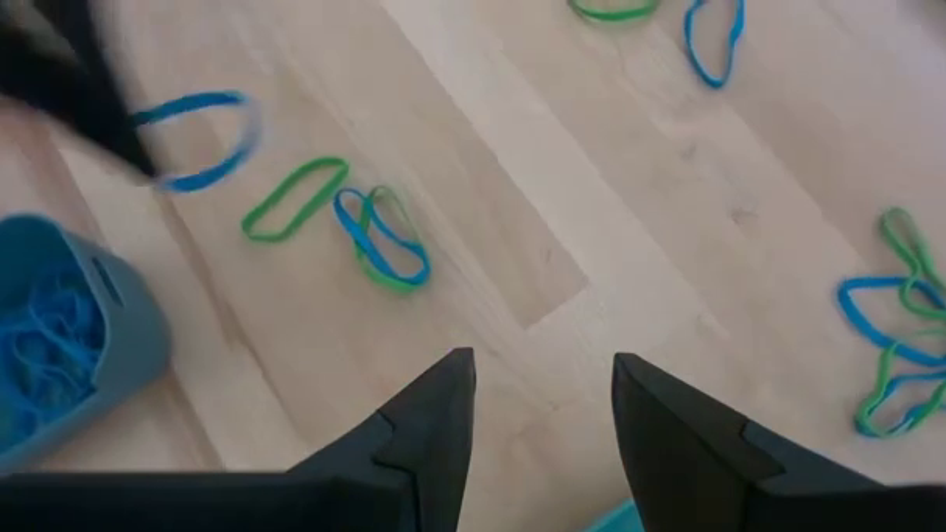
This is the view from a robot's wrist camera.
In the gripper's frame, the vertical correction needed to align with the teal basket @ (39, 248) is 24 millimeters down.
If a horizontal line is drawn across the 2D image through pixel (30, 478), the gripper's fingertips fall above it.
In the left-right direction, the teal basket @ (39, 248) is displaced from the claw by 269 millimeters left.
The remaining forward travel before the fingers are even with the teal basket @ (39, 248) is 173 millimeters.
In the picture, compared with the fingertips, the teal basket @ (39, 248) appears higher.
